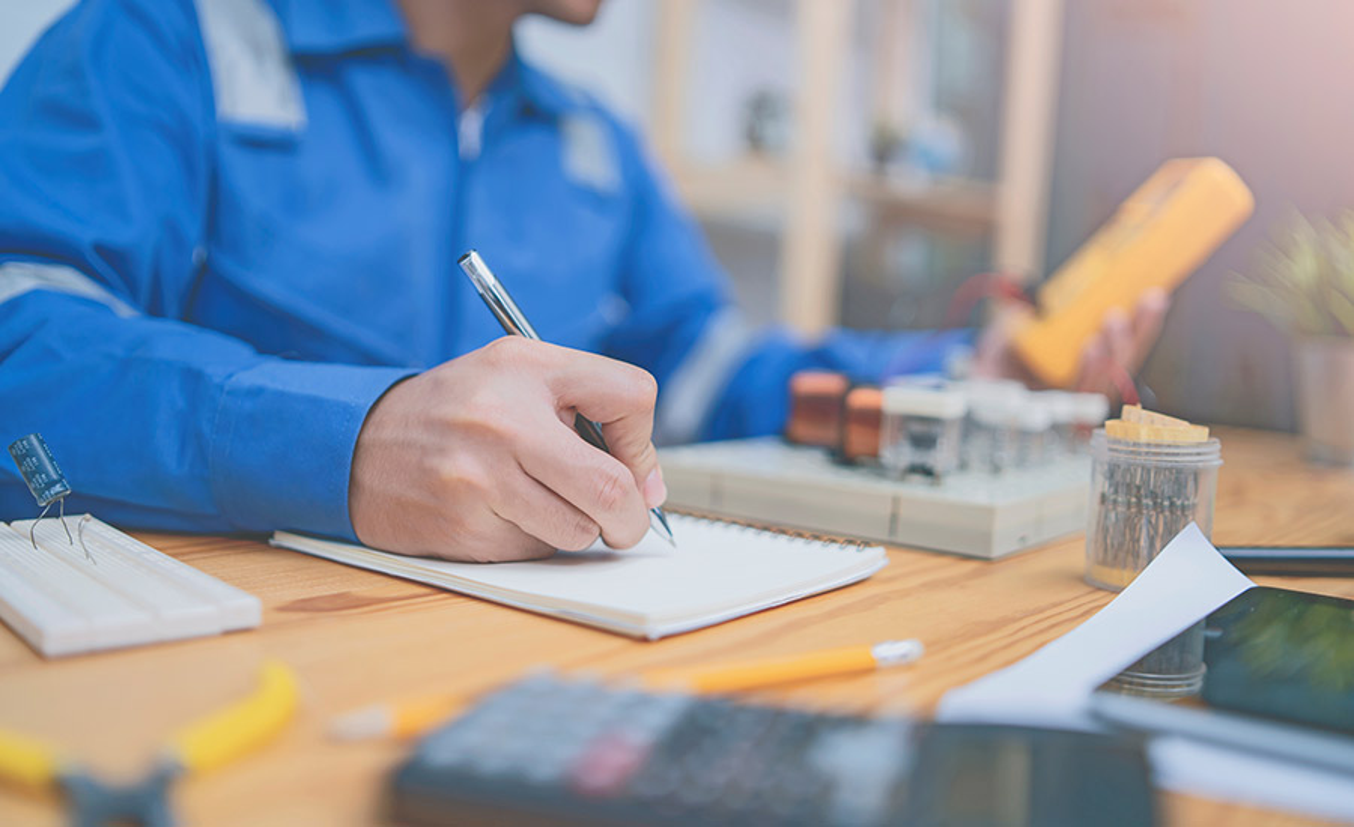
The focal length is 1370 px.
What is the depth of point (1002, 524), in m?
0.537
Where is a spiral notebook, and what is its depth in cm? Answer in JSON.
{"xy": [638, 578], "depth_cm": 45.4}
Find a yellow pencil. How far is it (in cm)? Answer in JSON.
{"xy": [668, 677], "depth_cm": 37.1}
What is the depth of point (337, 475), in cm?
48.3
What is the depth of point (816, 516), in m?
0.579
